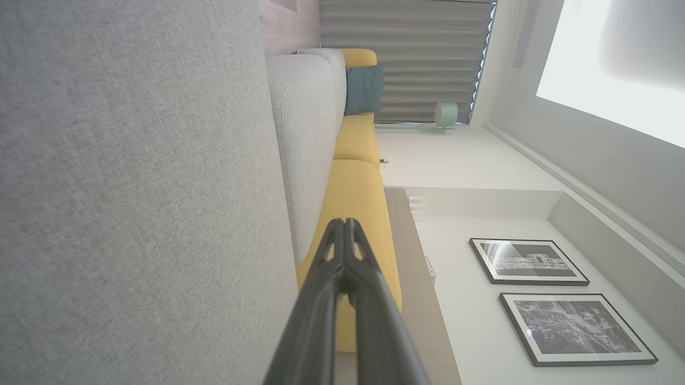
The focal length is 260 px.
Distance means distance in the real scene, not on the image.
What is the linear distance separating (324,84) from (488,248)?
61.43 inches

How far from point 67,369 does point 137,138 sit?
0.119m

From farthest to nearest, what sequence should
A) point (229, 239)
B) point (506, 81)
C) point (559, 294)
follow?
point (506, 81) > point (559, 294) > point (229, 239)

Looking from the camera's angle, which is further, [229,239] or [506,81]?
[506,81]

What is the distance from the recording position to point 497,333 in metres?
1.304

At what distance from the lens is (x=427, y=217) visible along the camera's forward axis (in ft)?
7.238

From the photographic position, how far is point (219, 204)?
22.7 cm

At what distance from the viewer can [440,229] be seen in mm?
2060

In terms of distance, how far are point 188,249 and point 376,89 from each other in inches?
110.13

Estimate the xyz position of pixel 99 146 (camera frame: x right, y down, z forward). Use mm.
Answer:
(-118, -28, 123)

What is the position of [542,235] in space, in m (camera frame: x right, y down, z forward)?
(1.567, 0.248, 1.992)

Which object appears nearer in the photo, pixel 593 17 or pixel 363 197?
pixel 363 197

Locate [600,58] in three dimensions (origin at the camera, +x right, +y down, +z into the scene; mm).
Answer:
(2092, -1174, 1980)

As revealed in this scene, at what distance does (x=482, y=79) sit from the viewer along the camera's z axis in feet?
10.843

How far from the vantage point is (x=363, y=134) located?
2.185 meters

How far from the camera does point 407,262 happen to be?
1.372 meters

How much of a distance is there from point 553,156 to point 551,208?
24.82 inches

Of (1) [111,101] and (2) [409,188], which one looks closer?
(1) [111,101]

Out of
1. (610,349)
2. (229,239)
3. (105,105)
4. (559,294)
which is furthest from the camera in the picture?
(559,294)

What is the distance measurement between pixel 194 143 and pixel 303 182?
0.521 m

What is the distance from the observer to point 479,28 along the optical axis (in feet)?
10.014

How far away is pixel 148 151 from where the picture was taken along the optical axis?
0.152 m

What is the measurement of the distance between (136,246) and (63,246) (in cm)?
3.7
